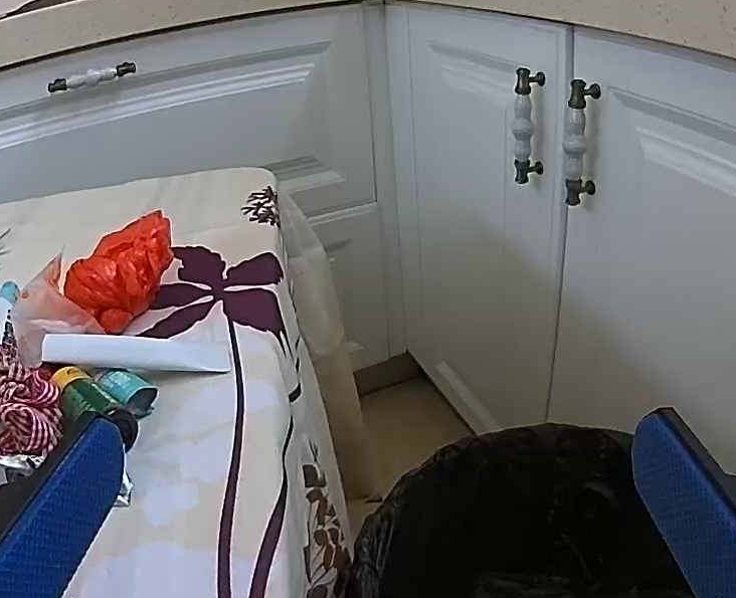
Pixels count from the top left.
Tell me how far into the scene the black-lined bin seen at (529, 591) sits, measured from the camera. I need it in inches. 19.7 in from the camera.
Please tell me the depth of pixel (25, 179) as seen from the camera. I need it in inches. I'd estimate 29.1 in.
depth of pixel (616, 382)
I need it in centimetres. It's 59.8 cm away.
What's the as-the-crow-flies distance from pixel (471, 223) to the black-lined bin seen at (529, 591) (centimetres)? Roughly 46.6 cm in a straight line.
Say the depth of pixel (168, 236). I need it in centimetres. About 36.6 cm.
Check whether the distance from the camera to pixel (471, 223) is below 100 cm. Yes.
